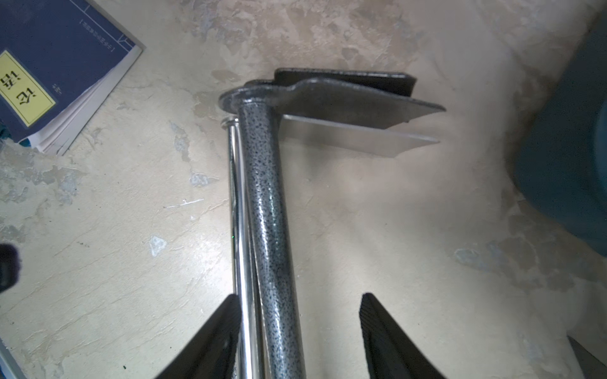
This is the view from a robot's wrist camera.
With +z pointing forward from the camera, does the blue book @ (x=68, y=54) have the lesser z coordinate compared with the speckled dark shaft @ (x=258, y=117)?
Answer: No.
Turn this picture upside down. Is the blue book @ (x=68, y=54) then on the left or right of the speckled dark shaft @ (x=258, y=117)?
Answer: Right.
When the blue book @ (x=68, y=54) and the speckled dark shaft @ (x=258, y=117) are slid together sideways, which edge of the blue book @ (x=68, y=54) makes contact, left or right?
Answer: Right.
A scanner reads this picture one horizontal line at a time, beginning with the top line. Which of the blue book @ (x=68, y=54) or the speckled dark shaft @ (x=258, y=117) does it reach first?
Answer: The blue book.
